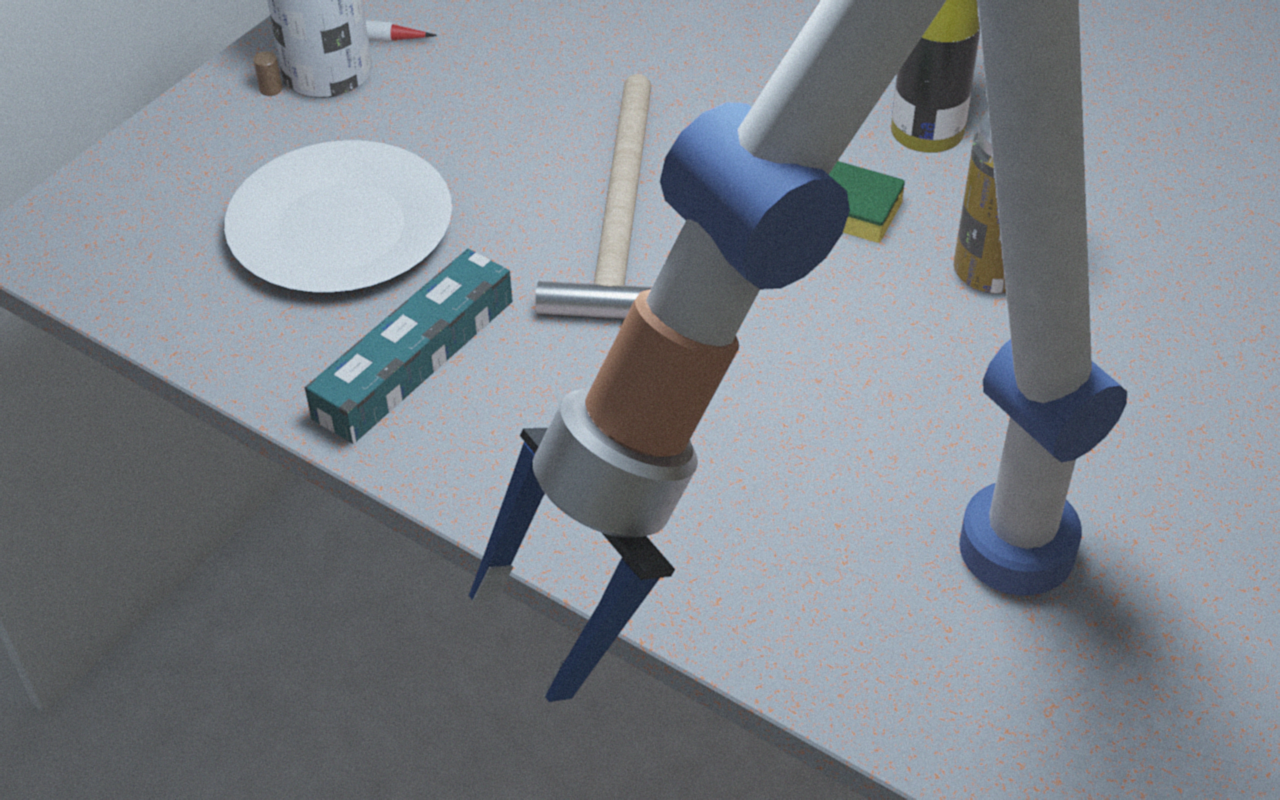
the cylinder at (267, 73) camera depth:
5.3 ft
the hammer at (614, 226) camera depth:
4.8 ft
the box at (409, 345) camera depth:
4.5 ft
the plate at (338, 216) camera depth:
4.9 ft
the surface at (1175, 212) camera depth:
4.9 ft
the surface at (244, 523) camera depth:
7.7 ft
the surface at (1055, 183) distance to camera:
3.1 ft
